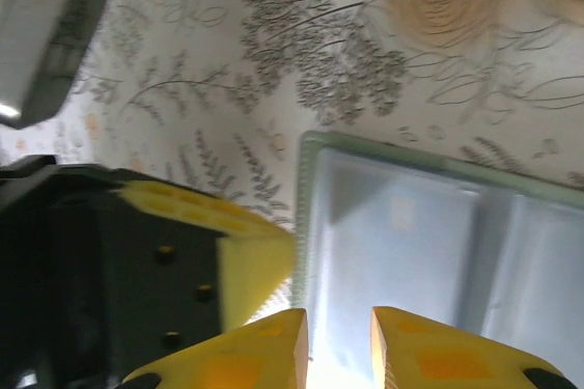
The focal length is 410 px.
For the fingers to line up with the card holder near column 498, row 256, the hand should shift 4.9 cm right.
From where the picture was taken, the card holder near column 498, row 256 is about 12.3 cm away.
